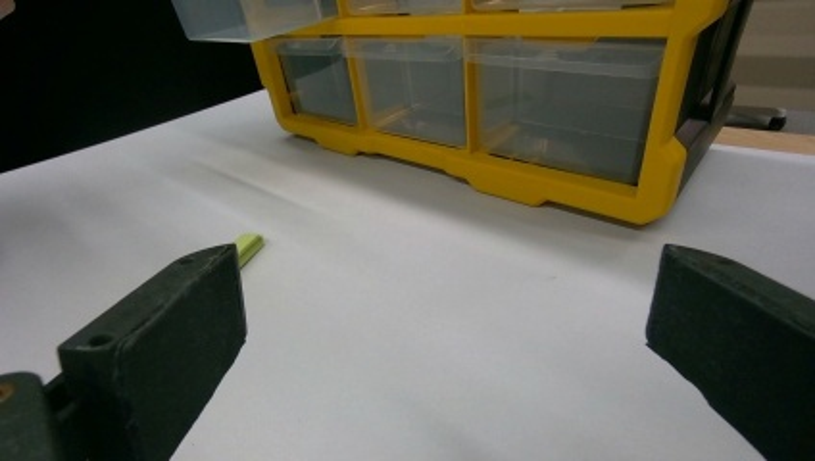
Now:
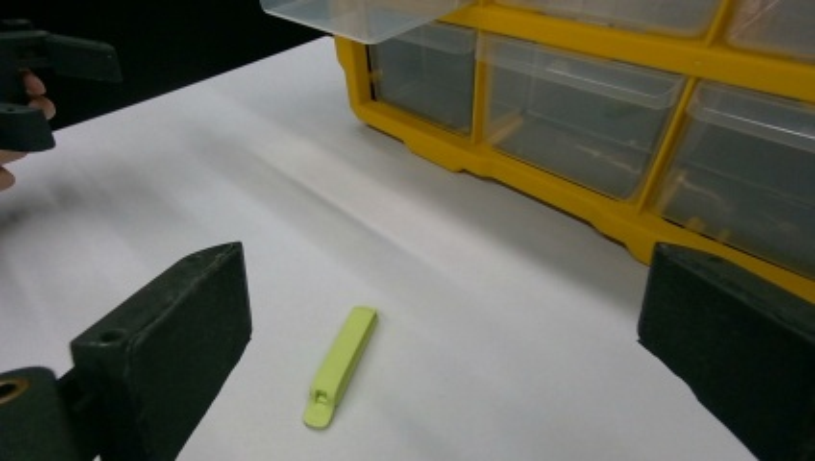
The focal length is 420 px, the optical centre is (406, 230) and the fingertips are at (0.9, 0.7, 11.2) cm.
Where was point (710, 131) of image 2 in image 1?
[491, 74]
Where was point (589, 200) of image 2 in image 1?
[438, 151]
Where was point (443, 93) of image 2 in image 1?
[337, 94]
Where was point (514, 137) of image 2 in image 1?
[395, 122]
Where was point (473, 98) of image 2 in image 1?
[352, 91]
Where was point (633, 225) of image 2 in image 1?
[468, 162]
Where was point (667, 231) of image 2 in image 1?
[491, 161]
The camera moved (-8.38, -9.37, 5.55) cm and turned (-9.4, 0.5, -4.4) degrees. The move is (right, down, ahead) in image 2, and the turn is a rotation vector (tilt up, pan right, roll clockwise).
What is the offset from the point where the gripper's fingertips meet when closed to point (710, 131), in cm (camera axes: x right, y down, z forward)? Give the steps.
Same point in image 1: (491, 74)
Lens distortion: small
Without the rotation = (491, 74) rotated by (9.4, -0.5, 4.4) degrees = (509, -2)
Parallax in x = 509 - 710 = -201 px
Pixels from centre = 509 - 406 = 103 px
Depth = (focal length * move right - pixels from centre * move ahead) / parallax = (420 * (-8.38) - 103 * 5.55) / (-201) = (-3519.6 - 571.65) / (-201) = -4091.25 / (-201) = 20.4 cm
Right of the camera ~ 15.0 cm
Down from the camera ~ -4.8 cm
Offset = (right, down, depth) - fingertips = (15.0, -4.8, 20.4) - (0.9, 0.7, 11.2) = (14.1, -5.5, 9.2) cm
Would the fingertips close on that exact spot? no
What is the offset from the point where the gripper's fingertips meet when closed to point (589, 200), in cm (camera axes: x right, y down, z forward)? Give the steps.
Same point in image 1: (438, 151)
Lens distortion: small
Without the rotation = (438, 151) rotated by (9.4, -0.5, 4.4) degrees = (445, 80)
Parallax in x = 445 - 589 = -144 px
Pixels from centre = 445 - 406 = 39 px
Depth = (focal length * move right - pixels from centre * move ahead) / parallax = (420 * (-8.38) - 39 * 5.55) / (-144) = (-3519.6 - 216.45) / (-144) = -3736.05 / (-144) = 25.9 cm
Right of the camera = (x - centre x) * depth / focal length = (589 - 406) * 25.9 / 420 = 11.3 cm
Down from the camera = (y - centre y) * depth / focal length = (200 - 230) * 25.9 / 420 = -1.9 cm
Offset = (right, down, depth) - fingertips = (11.3, -1.9, 25.9) - (0.9, 0.7, 11.2) = (10.4, -2.6, 14.7) cm
Would the fingertips close on that exact spot? no
